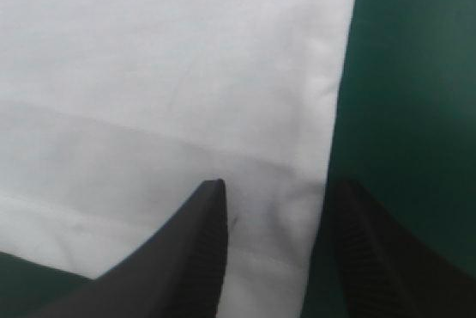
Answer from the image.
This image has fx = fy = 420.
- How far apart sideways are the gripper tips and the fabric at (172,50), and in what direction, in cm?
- Roughly 2.9 cm to the left.
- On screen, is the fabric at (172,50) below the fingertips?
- No.
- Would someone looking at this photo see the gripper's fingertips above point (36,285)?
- Yes.
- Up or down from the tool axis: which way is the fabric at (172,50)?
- Move the gripper up.
